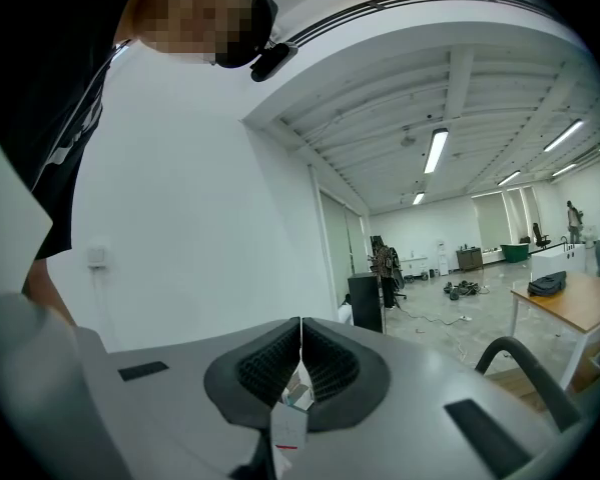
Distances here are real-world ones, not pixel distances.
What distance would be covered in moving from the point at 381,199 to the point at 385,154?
2454mm

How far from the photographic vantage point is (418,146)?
1874mm

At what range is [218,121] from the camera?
2.998ft

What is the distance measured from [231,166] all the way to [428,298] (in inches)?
170.97

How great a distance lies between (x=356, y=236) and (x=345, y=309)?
231.5 centimetres

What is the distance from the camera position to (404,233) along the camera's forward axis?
185.79 inches

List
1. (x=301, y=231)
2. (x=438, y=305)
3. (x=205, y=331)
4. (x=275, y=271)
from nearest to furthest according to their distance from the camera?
(x=205, y=331) → (x=275, y=271) → (x=301, y=231) → (x=438, y=305)

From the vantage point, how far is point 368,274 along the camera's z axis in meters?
1.990

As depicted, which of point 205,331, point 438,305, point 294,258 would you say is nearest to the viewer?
point 205,331

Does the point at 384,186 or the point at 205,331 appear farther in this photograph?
the point at 384,186

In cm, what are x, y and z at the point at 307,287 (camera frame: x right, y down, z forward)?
(6.9, 47.4, 145.9)

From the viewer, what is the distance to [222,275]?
2.646 ft

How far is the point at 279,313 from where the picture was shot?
1100mm

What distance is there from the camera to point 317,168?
86.36 inches

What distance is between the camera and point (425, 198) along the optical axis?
13.698 ft

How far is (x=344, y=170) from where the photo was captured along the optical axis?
2636 millimetres

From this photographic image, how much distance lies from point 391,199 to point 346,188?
219.8 cm

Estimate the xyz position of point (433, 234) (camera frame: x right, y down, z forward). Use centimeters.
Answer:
(458.8, -22.6, 420.7)

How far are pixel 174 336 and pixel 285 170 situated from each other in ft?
5.392

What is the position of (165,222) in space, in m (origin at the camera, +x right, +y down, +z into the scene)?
(-0.658, -0.091, 0.601)

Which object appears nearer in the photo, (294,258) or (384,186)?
(294,258)

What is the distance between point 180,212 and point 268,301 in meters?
0.808

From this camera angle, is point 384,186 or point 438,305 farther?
point 384,186
